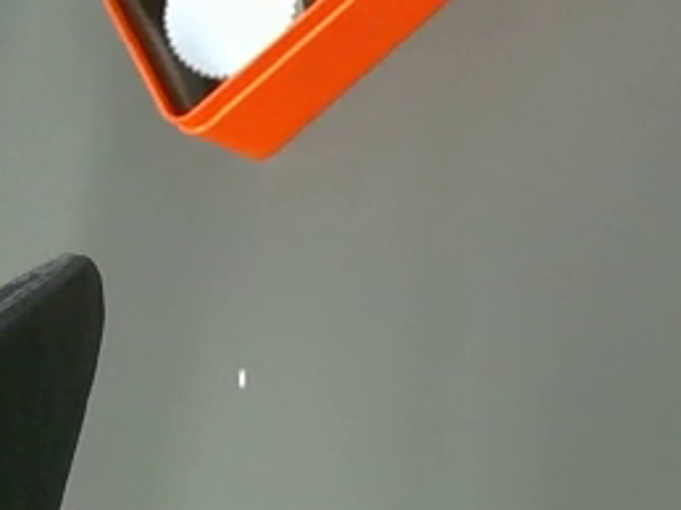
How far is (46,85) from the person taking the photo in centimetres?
58.7

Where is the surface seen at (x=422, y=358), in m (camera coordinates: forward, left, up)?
(0.440, -0.035, -0.043)

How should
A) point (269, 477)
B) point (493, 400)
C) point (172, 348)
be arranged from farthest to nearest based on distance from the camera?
1. point (172, 348)
2. point (269, 477)
3. point (493, 400)

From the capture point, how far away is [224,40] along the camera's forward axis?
18.83 inches

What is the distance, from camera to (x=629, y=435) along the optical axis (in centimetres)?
39.0

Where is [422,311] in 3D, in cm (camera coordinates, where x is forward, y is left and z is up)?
(44.3, -3.5, -2.3)

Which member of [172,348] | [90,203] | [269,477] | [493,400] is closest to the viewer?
[493,400]

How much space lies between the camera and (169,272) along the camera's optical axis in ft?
1.700

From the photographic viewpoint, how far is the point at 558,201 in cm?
41.9

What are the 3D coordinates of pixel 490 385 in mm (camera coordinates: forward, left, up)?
(422, -61, -52)

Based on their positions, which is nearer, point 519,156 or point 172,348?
point 519,156

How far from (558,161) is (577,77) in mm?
37

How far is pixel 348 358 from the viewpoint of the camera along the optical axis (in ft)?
1.505

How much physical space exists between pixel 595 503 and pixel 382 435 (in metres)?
0.095

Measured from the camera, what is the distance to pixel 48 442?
135mm

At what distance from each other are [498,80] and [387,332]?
0.119 meters

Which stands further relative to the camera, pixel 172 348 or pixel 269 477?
pixel 172 348

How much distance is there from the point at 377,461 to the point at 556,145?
0.497ft

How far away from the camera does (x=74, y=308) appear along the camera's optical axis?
142 millimetres

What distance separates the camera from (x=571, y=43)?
42.6cm

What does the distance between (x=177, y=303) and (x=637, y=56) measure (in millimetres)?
247

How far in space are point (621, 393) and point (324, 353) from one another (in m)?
0.135

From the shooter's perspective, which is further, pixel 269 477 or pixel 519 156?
pixel 269 477
